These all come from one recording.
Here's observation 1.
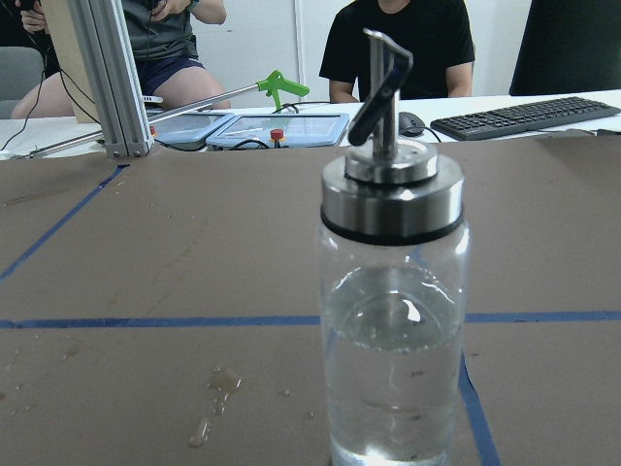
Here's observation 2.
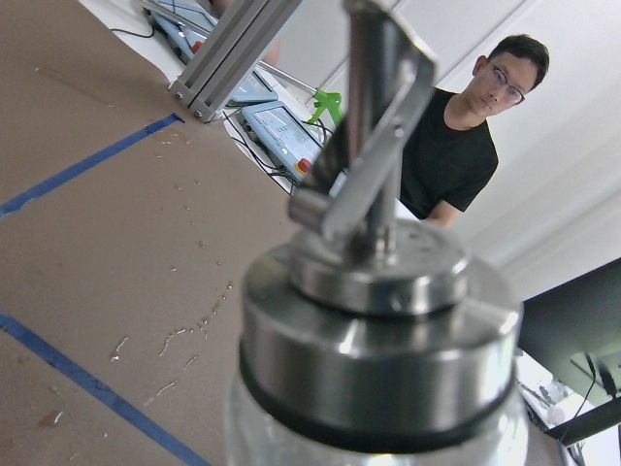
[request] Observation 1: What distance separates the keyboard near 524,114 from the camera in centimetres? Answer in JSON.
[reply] {"estimate_cm": 106.8}
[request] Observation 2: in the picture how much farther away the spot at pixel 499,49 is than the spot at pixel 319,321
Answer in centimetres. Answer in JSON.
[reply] {"estimate_cm": 121.7}
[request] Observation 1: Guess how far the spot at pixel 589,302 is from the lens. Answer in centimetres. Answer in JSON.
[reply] {"estimate_cm": 34.4}
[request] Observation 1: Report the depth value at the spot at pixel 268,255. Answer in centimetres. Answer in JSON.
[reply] {"estimate_cm": 42.9}
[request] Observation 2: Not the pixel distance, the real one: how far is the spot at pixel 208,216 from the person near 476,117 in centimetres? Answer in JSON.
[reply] {"estimate_cm": 128.3}
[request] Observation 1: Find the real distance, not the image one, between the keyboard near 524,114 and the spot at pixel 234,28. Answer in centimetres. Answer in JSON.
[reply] {"estimate_cm": 178.6}
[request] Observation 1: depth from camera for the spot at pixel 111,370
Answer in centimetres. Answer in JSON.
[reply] {"estimate_cm": 31.1}
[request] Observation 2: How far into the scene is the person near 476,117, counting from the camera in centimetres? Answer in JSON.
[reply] {"estimate_cm": 151.5}
